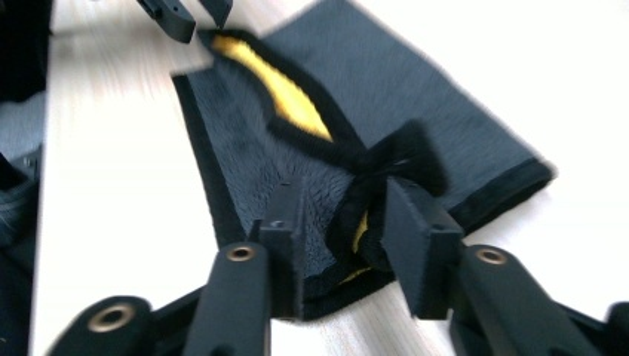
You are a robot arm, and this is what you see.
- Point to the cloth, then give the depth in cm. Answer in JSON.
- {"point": [414, 95], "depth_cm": 18.5}
